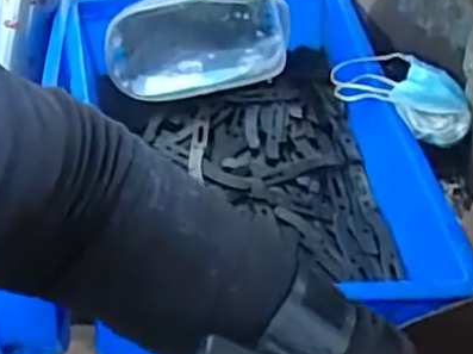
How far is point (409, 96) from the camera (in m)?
0.651
